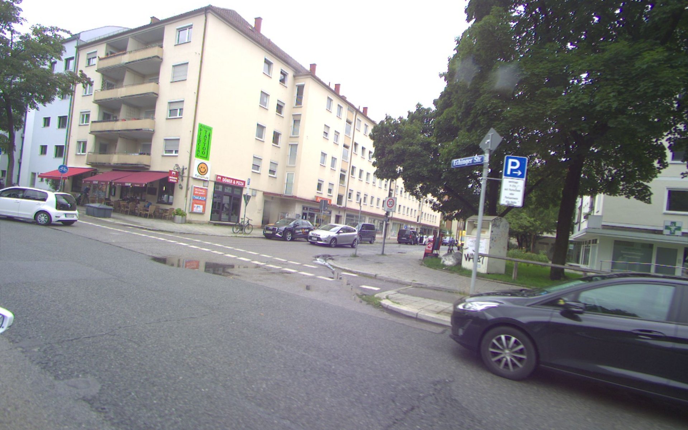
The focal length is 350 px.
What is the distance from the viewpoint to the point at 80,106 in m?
34.1

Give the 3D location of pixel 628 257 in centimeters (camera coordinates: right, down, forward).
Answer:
(1759, 195, 2200)

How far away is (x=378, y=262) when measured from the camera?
1583 cm

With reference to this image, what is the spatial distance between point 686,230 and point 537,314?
24.2 metres

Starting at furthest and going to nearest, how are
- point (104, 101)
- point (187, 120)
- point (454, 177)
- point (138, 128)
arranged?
point (104, 101), point (138, 128), point (187, 120), point (454, 177)

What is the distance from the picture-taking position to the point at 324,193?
36.9 meters

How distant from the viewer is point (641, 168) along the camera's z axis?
608 inches

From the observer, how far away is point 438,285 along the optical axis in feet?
33.5

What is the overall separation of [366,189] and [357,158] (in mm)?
4787

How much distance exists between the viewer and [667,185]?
69.7 ft

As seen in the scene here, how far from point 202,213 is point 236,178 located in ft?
13.3

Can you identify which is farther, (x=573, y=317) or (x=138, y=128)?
(x=138, y=128)

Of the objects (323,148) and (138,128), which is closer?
(138,128)

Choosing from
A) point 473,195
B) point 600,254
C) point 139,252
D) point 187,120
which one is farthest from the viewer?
point 187,120

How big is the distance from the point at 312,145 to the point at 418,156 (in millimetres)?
19924

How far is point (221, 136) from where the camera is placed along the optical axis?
2710cm

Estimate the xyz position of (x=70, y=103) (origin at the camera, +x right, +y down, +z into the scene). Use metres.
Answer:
(-27.30, -11.60, 35.11)

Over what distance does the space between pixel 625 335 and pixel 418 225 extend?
211ft

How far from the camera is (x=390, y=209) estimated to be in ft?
69.4

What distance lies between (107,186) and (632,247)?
40.4m

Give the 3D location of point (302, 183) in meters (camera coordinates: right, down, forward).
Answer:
(-4.04, -3.73, 33.54)

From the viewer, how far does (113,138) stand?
32.2 metres

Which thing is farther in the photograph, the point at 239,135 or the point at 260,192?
the point at 260,192
